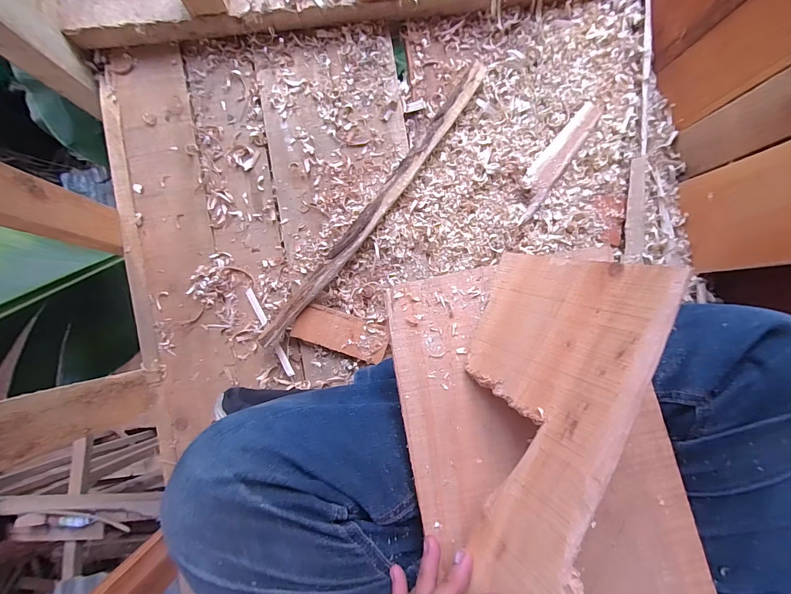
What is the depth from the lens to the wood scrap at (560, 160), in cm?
46.8
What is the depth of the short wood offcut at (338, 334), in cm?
45.9
